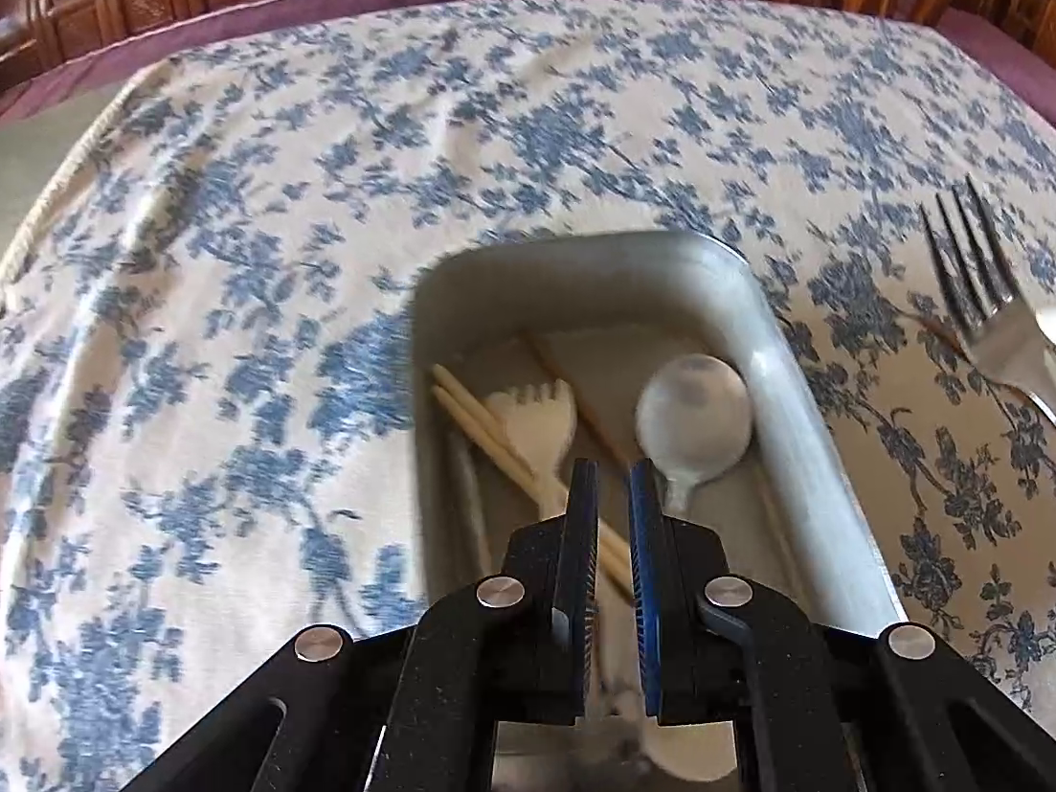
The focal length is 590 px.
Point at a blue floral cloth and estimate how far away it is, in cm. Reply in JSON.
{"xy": [170, 459], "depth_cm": 19.5}
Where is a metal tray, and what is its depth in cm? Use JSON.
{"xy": [617, 304], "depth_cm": 24.3}
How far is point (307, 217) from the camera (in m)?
0.295
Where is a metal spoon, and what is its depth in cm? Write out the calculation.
Position in the image: (691, 412)
Endpoints: (672, 361), (715, 477)
Span in pixels = sqrt((715 - 672)^2 + (477 - 361)^2) = 124 px
Physical span ≈ 4.7 cm
Distance = focal length * physical span / span in pixels = 590 * 4.7 / 124 = 22.4 cm
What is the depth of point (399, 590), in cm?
17.8
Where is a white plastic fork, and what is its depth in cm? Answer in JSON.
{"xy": [537, 416], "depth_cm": 20.5}
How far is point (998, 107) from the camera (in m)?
0.501
